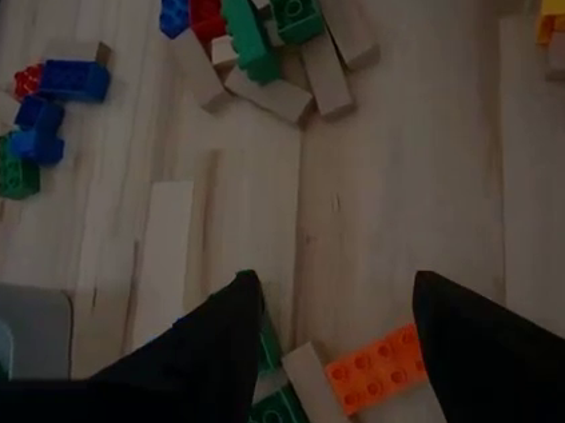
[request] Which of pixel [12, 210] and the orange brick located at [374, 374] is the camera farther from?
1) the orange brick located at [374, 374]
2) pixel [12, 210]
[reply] 2
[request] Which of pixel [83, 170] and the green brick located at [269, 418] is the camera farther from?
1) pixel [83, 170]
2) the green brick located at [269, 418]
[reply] 1
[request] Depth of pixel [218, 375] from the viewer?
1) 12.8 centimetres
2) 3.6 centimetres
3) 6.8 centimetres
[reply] 3
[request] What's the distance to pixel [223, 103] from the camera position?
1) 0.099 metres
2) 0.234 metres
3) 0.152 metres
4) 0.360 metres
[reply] 4
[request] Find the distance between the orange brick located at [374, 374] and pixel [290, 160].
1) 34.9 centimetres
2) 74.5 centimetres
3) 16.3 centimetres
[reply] 3
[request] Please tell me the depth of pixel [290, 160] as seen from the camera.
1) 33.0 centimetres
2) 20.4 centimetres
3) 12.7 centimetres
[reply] 1
